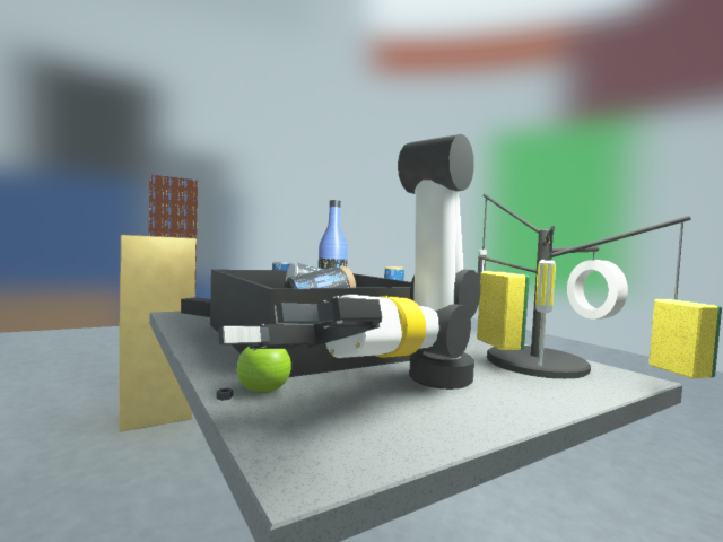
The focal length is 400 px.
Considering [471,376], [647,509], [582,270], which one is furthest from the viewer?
[647,509]

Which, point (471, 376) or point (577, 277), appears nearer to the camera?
point (471, 376)

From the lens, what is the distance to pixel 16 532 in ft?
4.44

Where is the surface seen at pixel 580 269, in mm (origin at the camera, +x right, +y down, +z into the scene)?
(424, -3, 775)

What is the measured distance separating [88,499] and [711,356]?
6.470 feet

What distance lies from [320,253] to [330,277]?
0.33m

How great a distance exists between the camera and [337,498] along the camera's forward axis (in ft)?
0.93

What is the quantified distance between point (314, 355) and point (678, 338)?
47.2 centimetres

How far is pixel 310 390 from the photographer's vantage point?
49.4 centimetres

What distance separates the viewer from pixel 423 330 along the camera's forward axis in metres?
0.44

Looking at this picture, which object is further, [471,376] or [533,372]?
[533,372]

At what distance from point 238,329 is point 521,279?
42.5 centimetres

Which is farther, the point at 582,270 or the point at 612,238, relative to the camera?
the point at 582,270

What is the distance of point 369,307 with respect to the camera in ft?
1.07

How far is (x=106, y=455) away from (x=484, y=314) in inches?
78.73

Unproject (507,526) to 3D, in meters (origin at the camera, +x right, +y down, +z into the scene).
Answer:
(0.545, 0.953, 1.487)

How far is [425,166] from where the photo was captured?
19.04 inches

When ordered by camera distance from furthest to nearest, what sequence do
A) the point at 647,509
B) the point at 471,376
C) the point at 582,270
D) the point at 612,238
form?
the point at 647,509 > the point at 582,270 > the point at 612,238 > the point at 471,376

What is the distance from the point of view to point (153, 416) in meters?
2.16

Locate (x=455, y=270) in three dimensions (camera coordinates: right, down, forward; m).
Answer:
(0.123, -0.001, 0.521)

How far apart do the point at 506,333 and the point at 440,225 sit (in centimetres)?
21.6

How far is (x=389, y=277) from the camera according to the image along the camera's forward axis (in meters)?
1.04

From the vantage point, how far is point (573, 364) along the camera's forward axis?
61.7 cm
